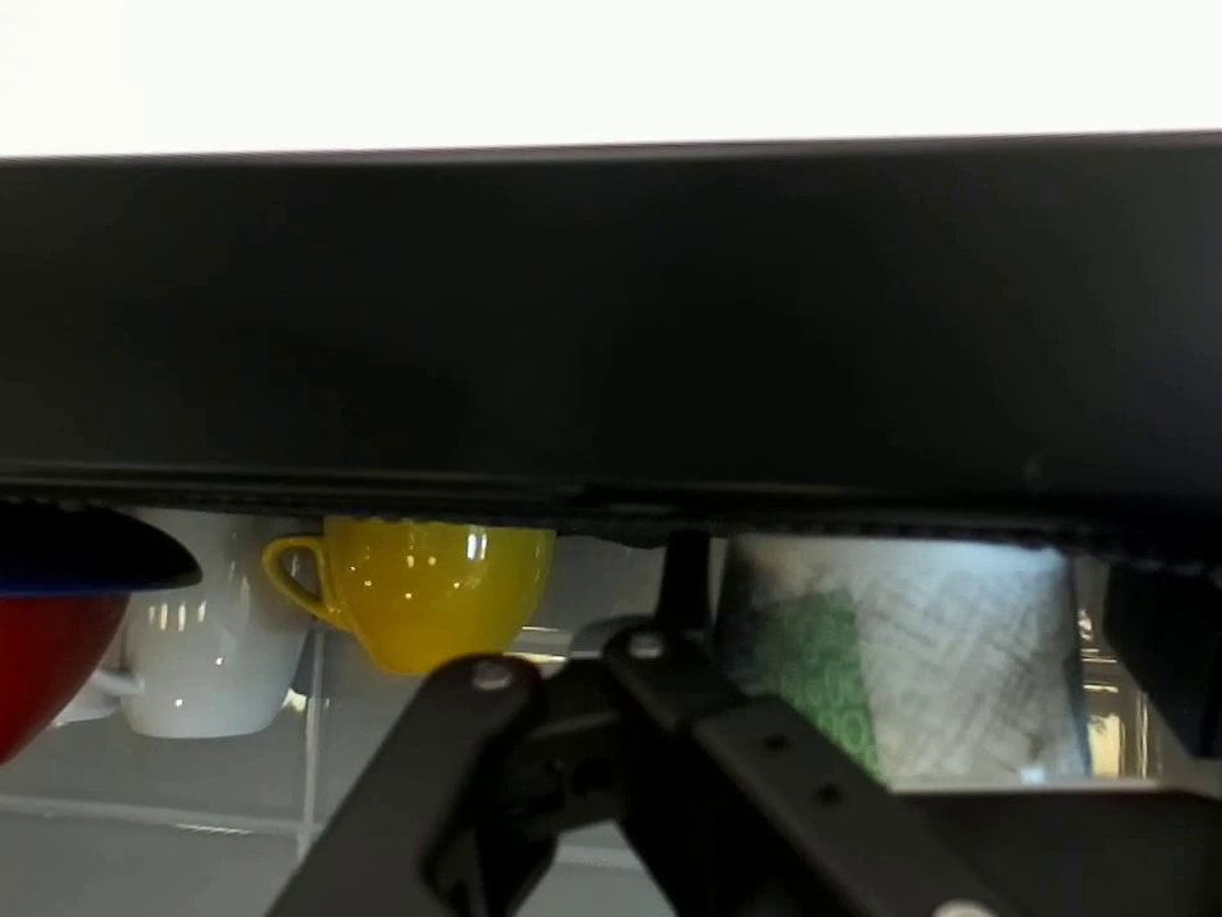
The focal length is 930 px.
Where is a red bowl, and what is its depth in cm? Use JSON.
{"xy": [9, 674], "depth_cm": 24.0}
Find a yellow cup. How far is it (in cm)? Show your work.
Position in the image: (438, 585)
Opposite edges: (275, 590), (538, 604)
Span in pixels = sqrt((538 - 275)^2 + (604 - 590)^2) = 263 px
Real span ≈ 10.9 cm
Depth = focal length * real span / span in pixels = 930 * 10.9 / 263 = 38.5 cm
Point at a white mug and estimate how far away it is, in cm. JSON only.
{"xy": [209, 650], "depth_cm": 41.3}
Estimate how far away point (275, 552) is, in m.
0.395
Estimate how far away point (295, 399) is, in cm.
13.6
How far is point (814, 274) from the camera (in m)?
0.124
